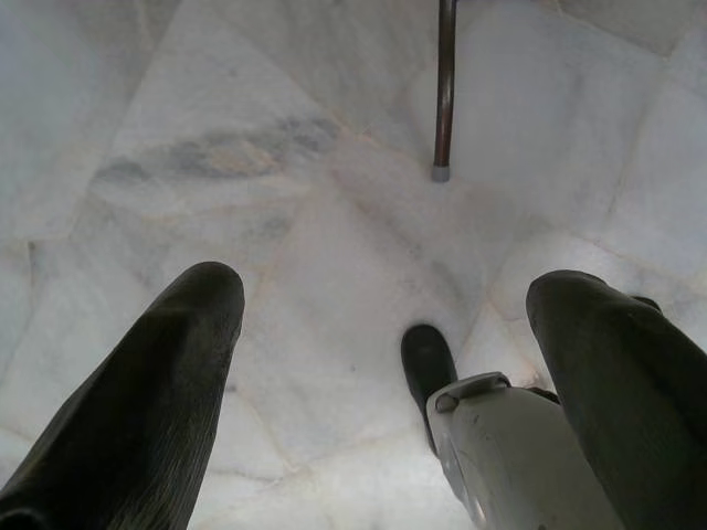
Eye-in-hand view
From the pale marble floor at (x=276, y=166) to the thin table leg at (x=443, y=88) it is 25.6 cm.
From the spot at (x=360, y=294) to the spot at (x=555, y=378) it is 54.7 cm.
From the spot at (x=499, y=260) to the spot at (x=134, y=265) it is 53.0 cm.
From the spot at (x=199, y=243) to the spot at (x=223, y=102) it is 21.2 cm.
